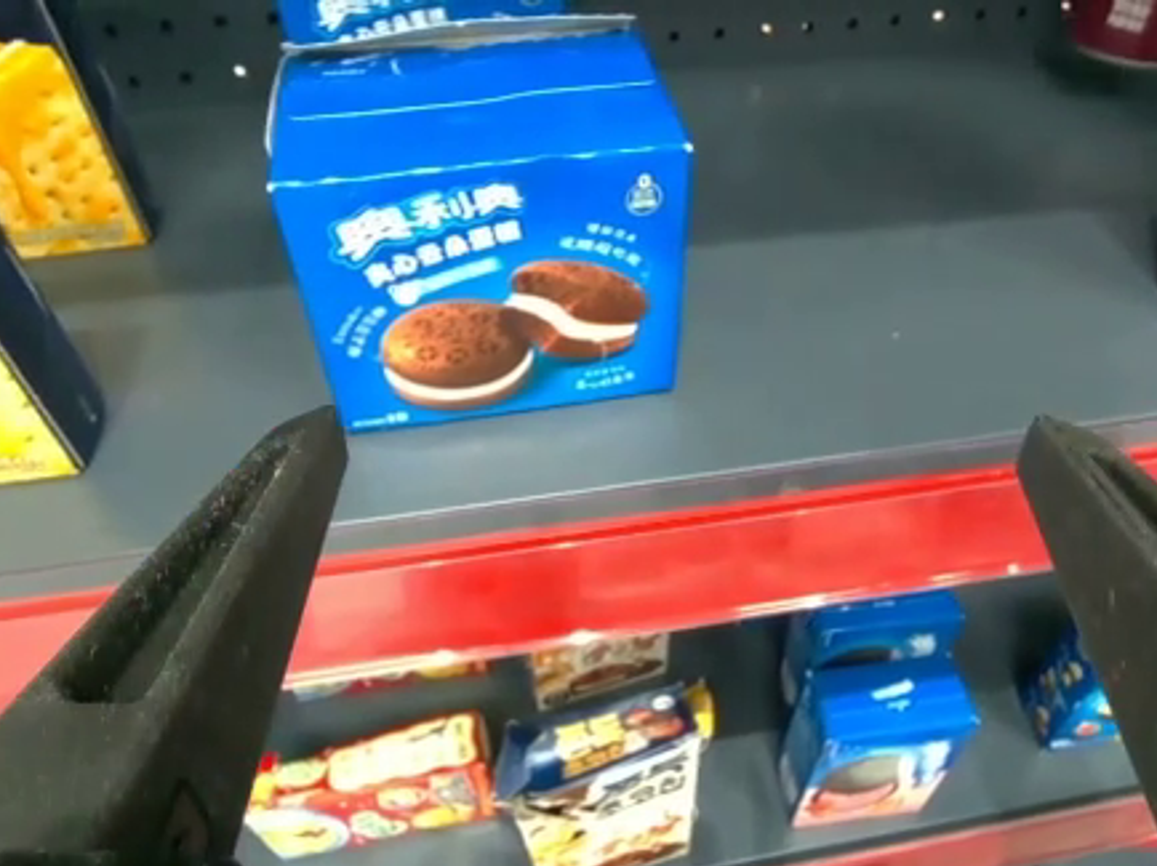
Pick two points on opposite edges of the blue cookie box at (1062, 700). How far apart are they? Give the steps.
True size ~ 6.7 cm
Endpoints: (1045, 659), (1082, 745)
Size in pixels = sqrt((1082 - 1045)**2 + (745 - 659)**2) = 94 px
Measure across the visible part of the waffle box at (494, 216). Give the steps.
True size ~ 10.8 cm
Endpoints: (285, 245), (687, 191)
Size in pixels = sqrt((687 - 285)**2 + (245 - 191)**2) = 406 px
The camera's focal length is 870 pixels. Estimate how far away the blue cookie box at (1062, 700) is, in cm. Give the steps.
Depth = focal length * true size / size in pixels = 870 * 6.7 / 94 = 62.0 cm
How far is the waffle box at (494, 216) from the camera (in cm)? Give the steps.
Depth = focal length * true size / size in pixels = 870 * 10.8 / 406 = 23.1 cm
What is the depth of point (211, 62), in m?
0.426
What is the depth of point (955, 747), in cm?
54.3
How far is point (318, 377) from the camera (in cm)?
30.3
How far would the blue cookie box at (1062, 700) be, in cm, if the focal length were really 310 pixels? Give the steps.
Depth = focal length * true size / size in pixels = 310 * 6.7 / 94 = 22.1 cm
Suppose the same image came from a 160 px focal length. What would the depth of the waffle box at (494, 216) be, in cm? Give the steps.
Depth = focal length * true size / size in pixels = 160 * 10.8 / 406 = 4.3 cm
